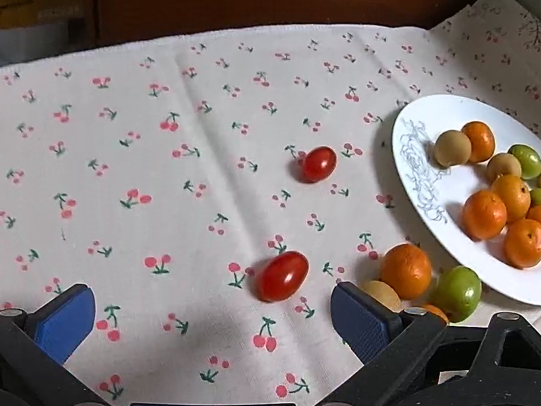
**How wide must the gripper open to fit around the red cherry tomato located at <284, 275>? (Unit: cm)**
2.0 centimeters

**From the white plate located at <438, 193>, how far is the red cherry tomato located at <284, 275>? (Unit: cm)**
14.1 centimeters

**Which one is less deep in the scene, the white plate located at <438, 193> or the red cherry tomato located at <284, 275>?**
the red cherry tomato

